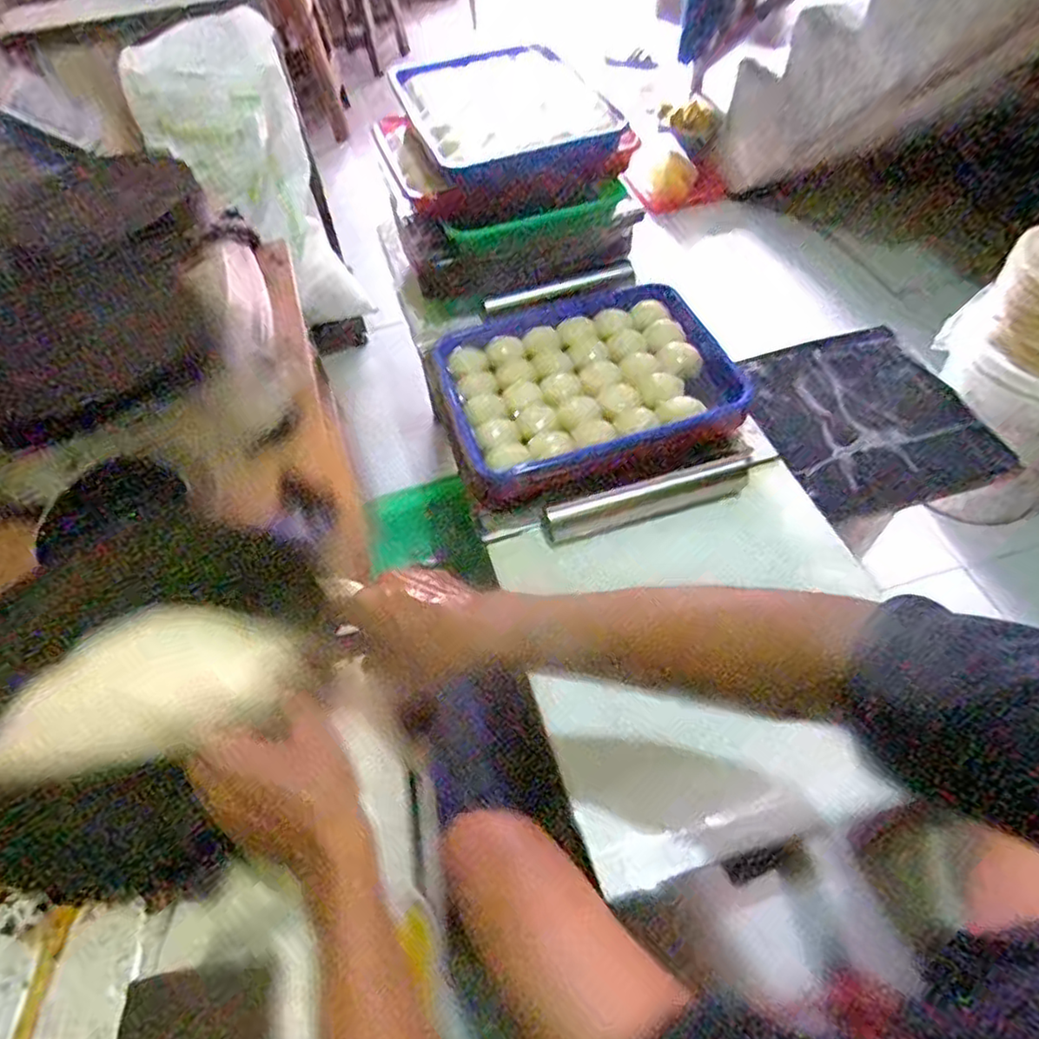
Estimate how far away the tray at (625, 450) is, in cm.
86.3
